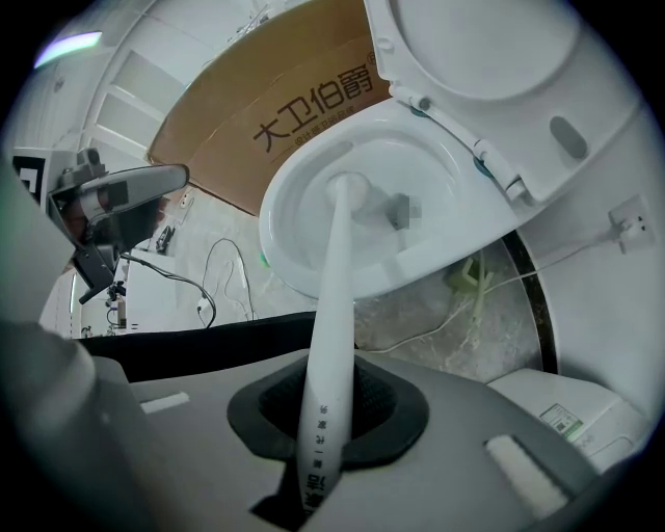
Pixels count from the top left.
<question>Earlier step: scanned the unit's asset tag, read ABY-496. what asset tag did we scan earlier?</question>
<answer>ABY-496</answer>
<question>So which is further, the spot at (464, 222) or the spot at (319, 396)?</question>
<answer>spot at (464, 222)</answer>
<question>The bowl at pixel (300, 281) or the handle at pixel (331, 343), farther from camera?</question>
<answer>bowl</answer>
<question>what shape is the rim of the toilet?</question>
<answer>Oval</answer>
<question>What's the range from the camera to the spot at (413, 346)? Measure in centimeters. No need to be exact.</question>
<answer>49</answer>
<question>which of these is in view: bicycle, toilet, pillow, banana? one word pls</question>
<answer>Toilet</answer>
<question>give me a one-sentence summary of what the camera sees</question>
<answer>A long white tool reaches from a grey and black mount into an open white toilet, with a cardboard box standing behind it and cables on the floor.</answer>
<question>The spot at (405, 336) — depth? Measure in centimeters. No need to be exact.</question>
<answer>51</answer>
